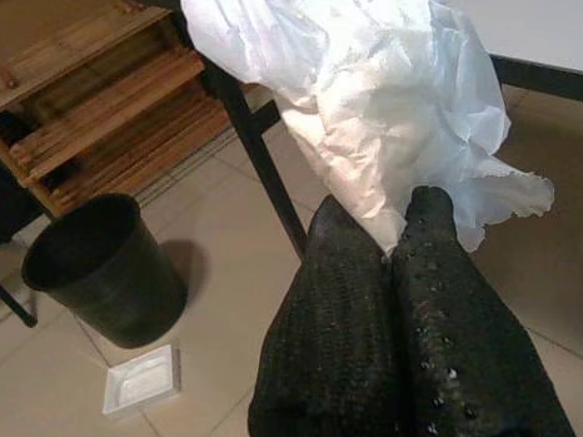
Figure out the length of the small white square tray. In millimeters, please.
I'd guess 154 mm.
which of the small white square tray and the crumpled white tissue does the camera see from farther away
It's the small white square tray.
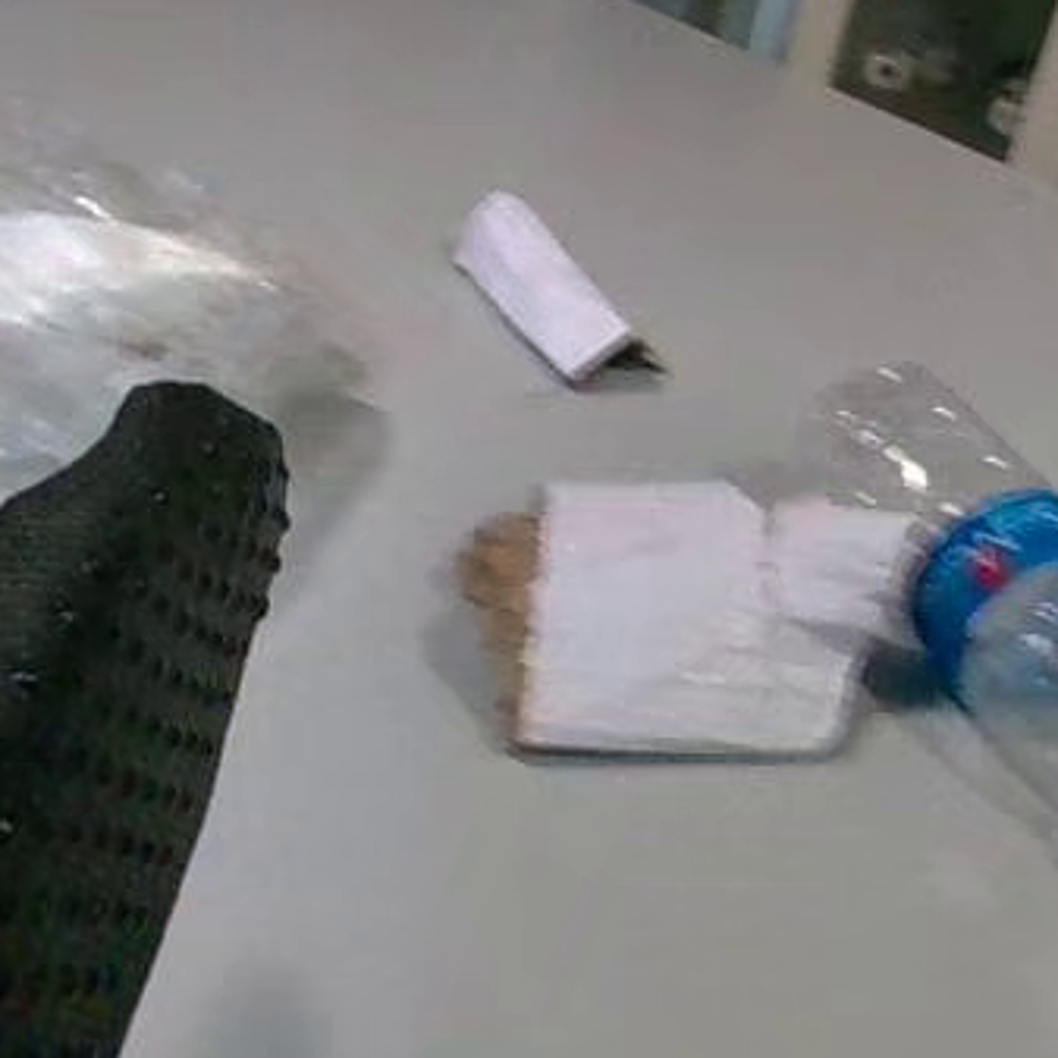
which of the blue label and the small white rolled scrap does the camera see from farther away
It's the small white rolled scrap.
